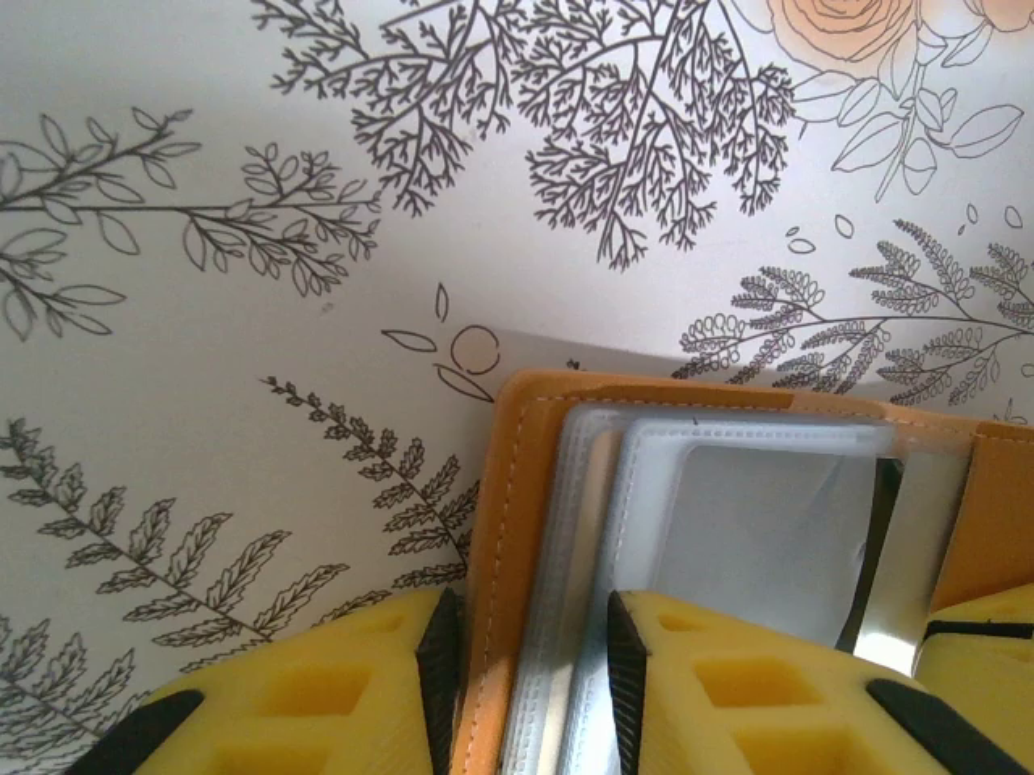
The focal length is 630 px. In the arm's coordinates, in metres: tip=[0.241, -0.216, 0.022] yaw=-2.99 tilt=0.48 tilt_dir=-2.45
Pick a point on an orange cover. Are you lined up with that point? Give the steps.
Orange cover: at (498, 517)
Spot straight below the gripper: (534, 618)
Gap right in the picture ≈ -0.005 m
Gap up in the picture ≈ 0.017 m
Picture right, in the arm's axes = (cos(yaw), sin(yaw)) = (cos(-2.99), sin(-2.99)) = (-0.989, -0.151)
Picture up, in the arm's axes = (-sin(yaw), cos(yaw)) = (0.151, -0.989)
Move = gap right * picture right + gap up * picture up = -0.005 * (-0.989, -0.151) + 0.017 * (0.151, -0.989) = (0.008, -0.016) m
Goal = tip + move = (0.241, -0.216) + (0.008, -0.016) = (0.249, -0.232) m
Distance to move = sqrt(0.008^2 + (-0.016)^2) = 0.018 m
Lined up (within 0.02 m)? 0.018 < 0.02, so yes
